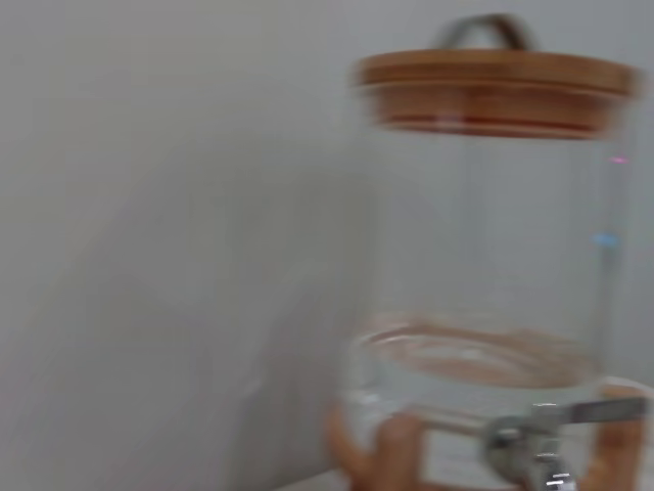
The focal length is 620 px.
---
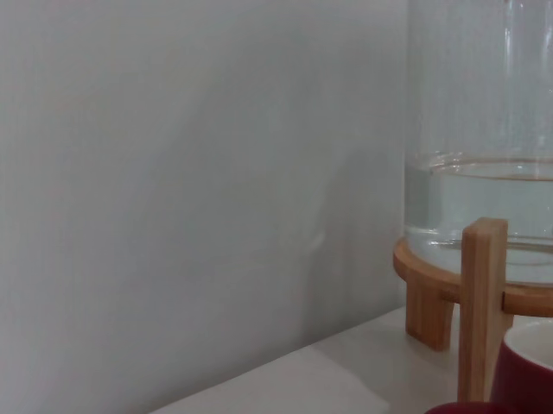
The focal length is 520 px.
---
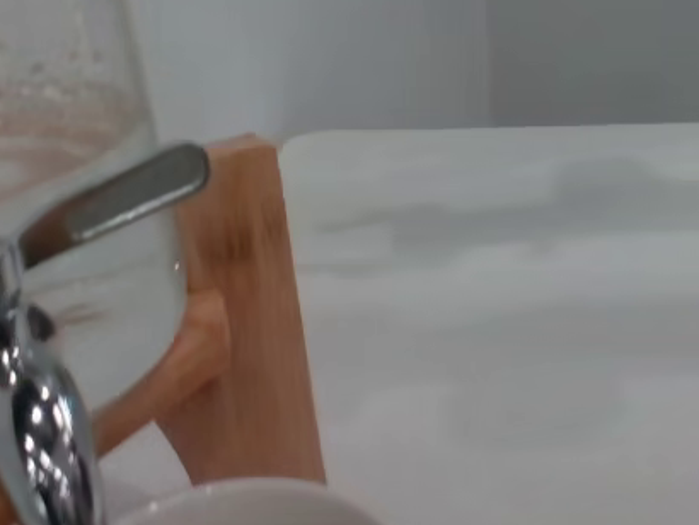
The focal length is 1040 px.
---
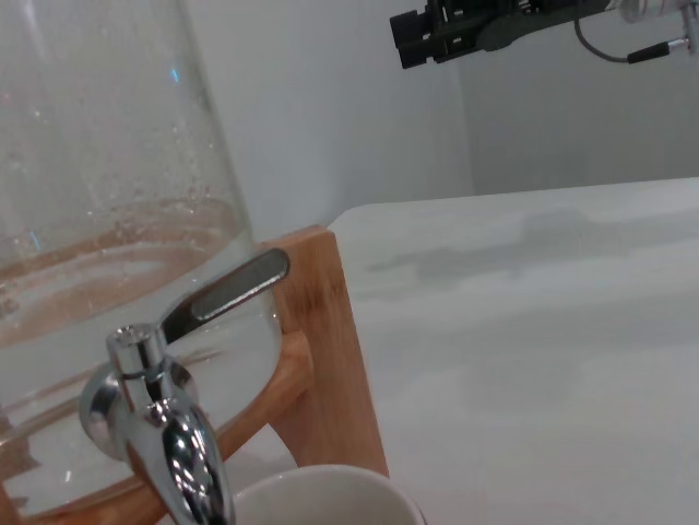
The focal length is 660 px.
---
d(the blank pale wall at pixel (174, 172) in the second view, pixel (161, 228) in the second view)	1.5 inches
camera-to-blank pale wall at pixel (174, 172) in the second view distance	14.0 inches
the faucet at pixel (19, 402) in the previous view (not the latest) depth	7.2 inches
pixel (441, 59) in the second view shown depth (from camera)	13.1 inches
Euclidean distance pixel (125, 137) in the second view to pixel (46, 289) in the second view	4.1 inches
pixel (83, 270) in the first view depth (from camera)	14.4 inches
